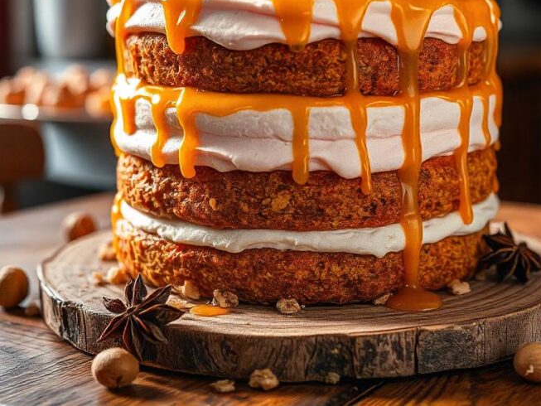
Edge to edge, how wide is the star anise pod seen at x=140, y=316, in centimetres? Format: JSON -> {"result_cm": 3.6}
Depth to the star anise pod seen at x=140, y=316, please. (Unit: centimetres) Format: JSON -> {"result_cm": 59.6}
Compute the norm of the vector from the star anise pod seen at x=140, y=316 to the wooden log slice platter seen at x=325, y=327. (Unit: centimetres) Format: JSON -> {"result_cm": 7.4}
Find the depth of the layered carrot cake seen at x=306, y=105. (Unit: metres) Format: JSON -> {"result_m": 0.609}
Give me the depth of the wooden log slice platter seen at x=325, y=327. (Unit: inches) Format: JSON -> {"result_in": 23.4}
